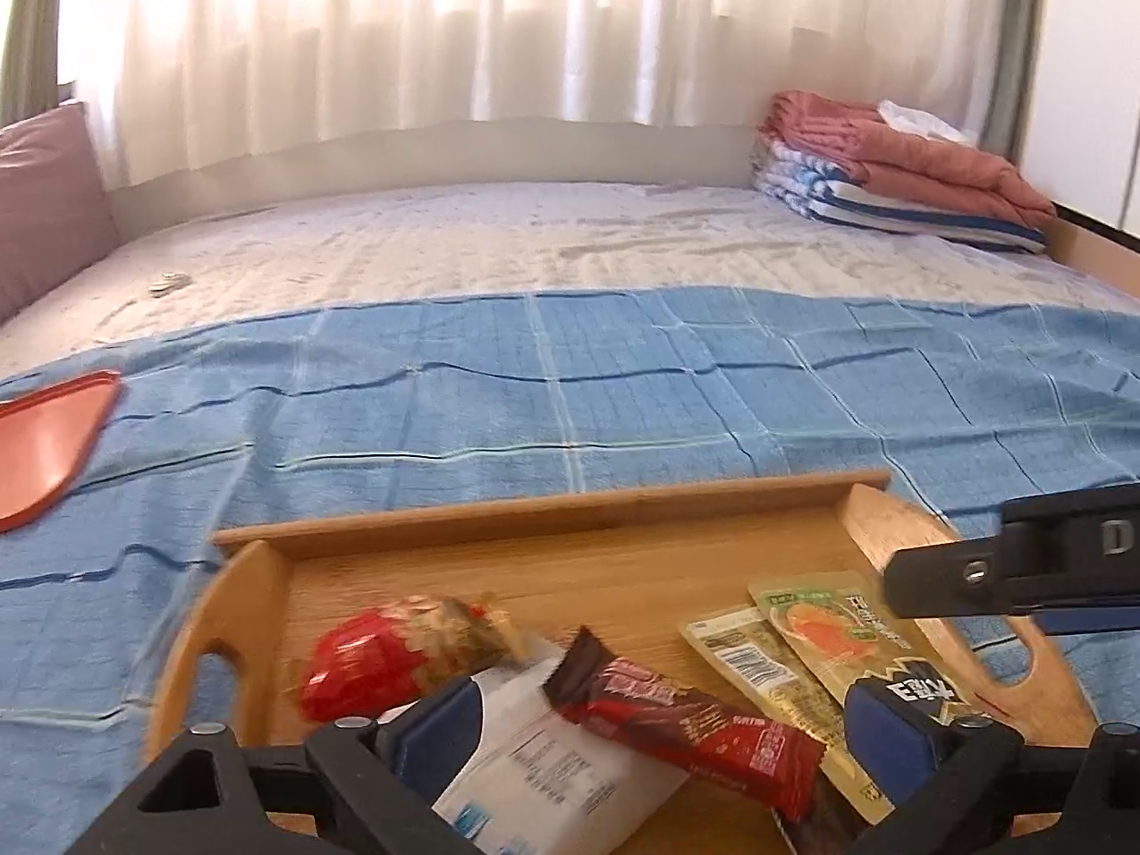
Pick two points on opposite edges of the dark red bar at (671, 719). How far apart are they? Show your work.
Real size ≈ 9.3 cm
Endpoints: (559, 666), (814, 787)
Size in the image = √((814 − 559)² + (787 − 666)²) = 282 px
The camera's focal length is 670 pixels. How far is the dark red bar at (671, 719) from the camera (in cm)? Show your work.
Depth = focal length × real size / size in the image = 670 × 9.3 / 282 = 22.1 cm
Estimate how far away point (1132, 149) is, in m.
0.923
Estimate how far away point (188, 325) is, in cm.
59.1
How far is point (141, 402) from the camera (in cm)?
44.0
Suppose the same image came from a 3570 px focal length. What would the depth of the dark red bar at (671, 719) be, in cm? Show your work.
Depth = focal length × real size / size in the image = 3570 × 9.3 / 282 = 117.7 cm
